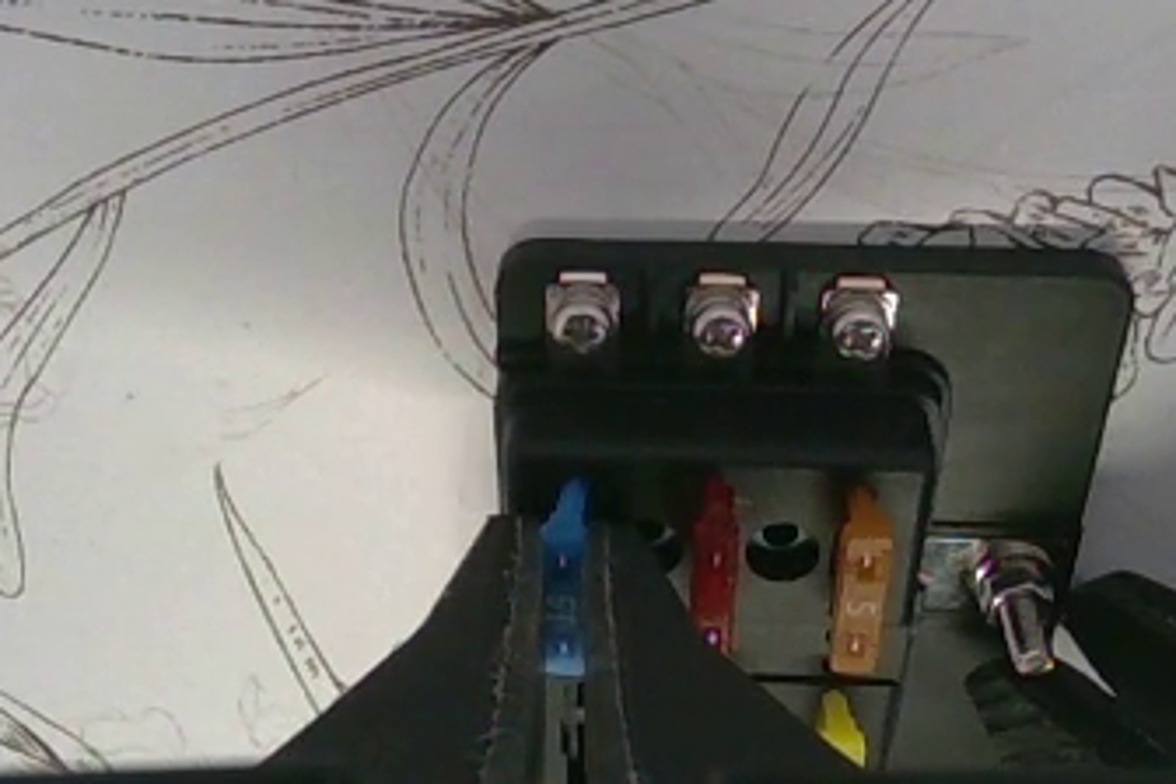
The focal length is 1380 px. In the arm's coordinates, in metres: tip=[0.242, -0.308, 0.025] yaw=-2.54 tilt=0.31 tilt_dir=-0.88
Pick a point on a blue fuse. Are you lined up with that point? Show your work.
Blue fuse: at (568, 540)
Spot straight below the gripper: (541, 427)
Error right in the image ~ 0.005 m
Error up in the image ~ 0.007 m (measured parallel to the ground, though from here the point appears below the landing spot)
Image right, in the arm's axes = (cos(yaw), sin(yaw)) = (cos(-2.54), sin(-2.54)) = (-0.824, -0.566)
Image up, in the arm's axes = (-sin(yaw), cos(yaw)) = (0.566, -0.824)
Move = error right * image right + error up * image up = 0.005 * (-0.824, -0.566) + 0.007 * (0.566, -0.824) = (0.000, -0.009) m
Target = tip + move = (0.242, -0.308) + (0.000, -0.009) = (0.242, -0.317) m
Length of the move = sqrt(0.000**2 + (-0.009)**2) = 0.009 m
Lined up (within 0.02 m)? 0.009 < 0.02, so yes
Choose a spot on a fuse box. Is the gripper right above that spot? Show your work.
Fuse box: at (1006, 337)
Spot straight below the gripper: (541, 427)
Error right in the image ~ 0.053 m
Error up in the image ~ 0.017 m
Image right, in the arm's axes = (cos(yaw), sin(yaw)) = (cos(-2.54), sin(-2.54)) = (-0.824, -0.566)
Image up, in the arm's axes = (-sin(yaw), cos(yaw)) = (0.566, -0.824)
Move = error right * image right + error up * image up = 0.053 * (-0.824, -0.566) + 0.017 * (0.566, -0.824) = (-0.034, -0.044) m
Target = tip + move = (0.242, -0.308) + (-0.034, -0.044) = (0.208, -0.352) m
Length of the move = sqrt((-0.034)**2 + (-0.044)**2) = 0.056 m
Lined up (within 0.02 m)? 0.056 >= 0.02, so no
